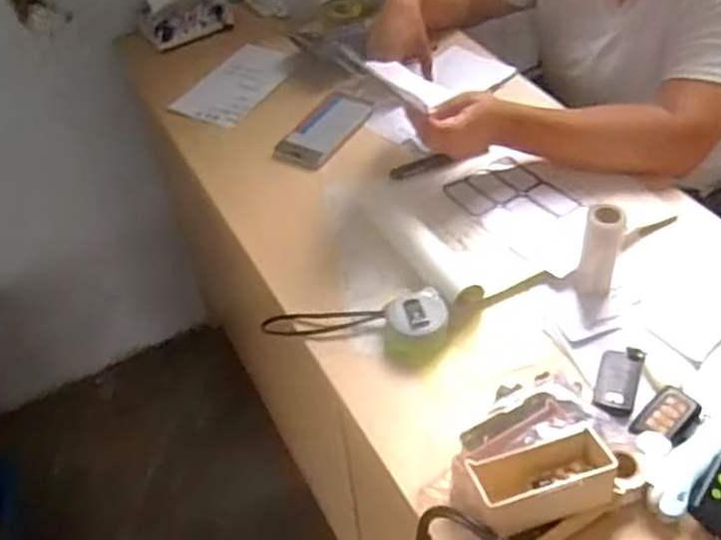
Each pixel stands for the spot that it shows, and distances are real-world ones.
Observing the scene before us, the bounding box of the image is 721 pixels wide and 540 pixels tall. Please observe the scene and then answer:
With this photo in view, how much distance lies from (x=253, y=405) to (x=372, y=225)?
80.0 centimetres

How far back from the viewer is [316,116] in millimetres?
1068

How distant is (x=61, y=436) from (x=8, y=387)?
0.711ft

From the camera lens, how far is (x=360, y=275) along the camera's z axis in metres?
0.853

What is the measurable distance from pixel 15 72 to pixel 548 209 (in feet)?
2.822

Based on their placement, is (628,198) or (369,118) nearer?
(628,198)

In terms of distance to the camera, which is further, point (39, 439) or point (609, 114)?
point (39, 439)

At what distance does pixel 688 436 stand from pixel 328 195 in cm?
49.6

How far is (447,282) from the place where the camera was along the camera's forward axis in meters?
0.795

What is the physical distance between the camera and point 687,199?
91.6 cm

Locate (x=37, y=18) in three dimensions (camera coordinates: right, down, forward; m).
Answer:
(-0.502, -0.391, 1.189)

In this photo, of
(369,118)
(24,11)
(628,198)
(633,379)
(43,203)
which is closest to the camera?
(633,379)

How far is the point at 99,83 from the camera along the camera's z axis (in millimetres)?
1262

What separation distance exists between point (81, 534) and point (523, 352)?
3.303 feet

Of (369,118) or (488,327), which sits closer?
(488,327)

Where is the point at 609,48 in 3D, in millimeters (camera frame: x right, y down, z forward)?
(360, -320, 1116)

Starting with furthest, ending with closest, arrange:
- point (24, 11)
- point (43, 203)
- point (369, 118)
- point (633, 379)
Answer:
point (43, 203) > point (24, 11) > point (369, 118) > point (633, 379)

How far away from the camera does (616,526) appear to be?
0.644m

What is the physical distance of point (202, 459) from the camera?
4.931ft

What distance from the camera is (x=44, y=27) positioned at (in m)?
1.199

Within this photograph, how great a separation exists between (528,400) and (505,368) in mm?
88

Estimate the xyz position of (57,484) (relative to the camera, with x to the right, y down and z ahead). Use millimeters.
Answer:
(-577, 409, 1460)

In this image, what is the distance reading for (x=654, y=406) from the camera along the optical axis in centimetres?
70.2
